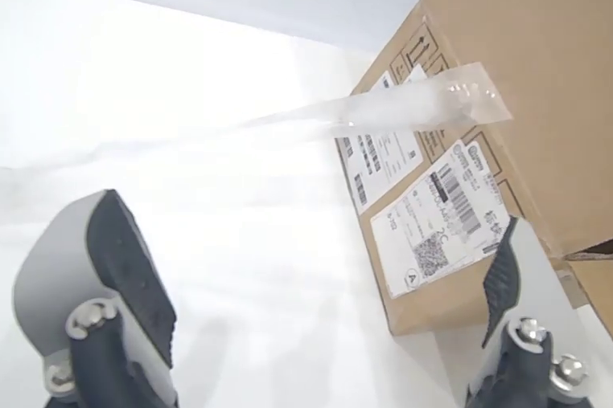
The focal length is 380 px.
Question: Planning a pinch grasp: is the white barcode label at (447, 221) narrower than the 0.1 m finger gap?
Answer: yep

